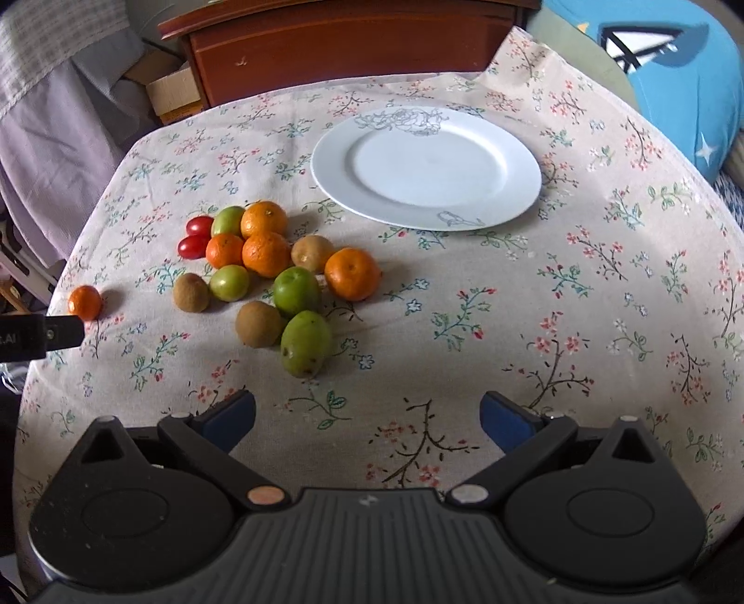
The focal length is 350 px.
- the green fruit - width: 3 centimeters.
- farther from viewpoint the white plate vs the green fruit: The white plate.
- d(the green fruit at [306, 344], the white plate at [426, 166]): 20 centimeters.
